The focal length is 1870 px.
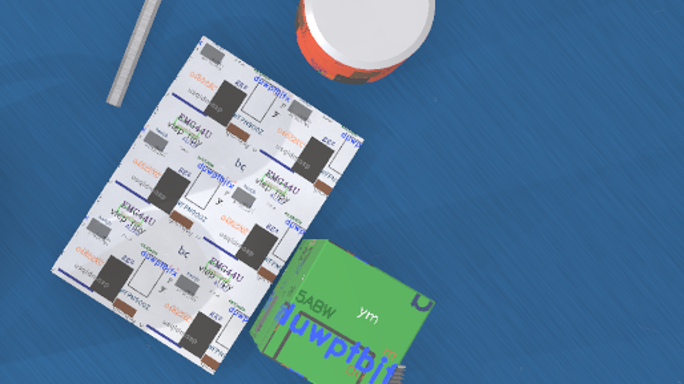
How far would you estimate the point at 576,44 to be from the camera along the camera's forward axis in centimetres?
117.0

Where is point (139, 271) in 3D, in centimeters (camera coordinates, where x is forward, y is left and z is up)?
(113.6, 12.4, -4.9)

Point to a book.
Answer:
(206, 205)

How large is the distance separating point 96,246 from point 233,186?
3.58 inches

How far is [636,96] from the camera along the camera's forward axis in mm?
1172

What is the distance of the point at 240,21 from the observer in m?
1.154

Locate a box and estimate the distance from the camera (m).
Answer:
(340, 322), 0.938 m

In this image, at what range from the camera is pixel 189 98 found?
1.141 meters

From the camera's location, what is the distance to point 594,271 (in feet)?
3.829

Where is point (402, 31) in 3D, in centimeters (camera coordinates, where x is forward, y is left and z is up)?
(105.1, -3.4, 9.0)

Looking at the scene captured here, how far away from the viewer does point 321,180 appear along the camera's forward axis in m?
1.146

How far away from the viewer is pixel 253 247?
3.747 feet

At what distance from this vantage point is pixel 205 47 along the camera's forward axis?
114.3 centimetres
